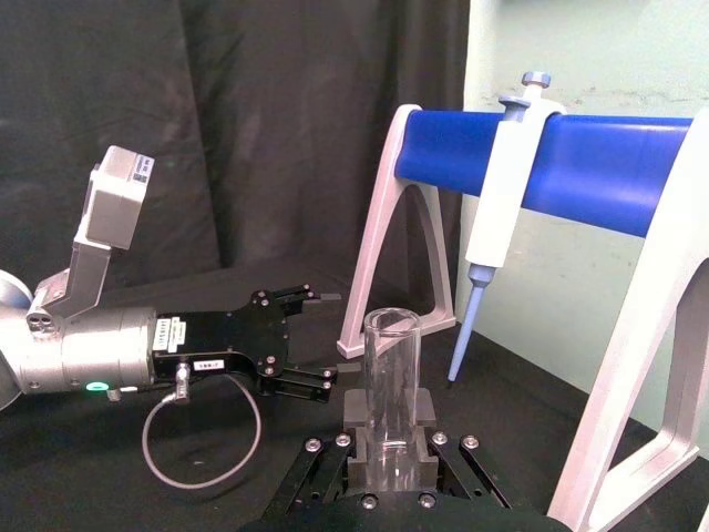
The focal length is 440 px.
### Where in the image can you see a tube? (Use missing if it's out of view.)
[391, 378]

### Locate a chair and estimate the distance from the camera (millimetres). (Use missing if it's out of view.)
missing

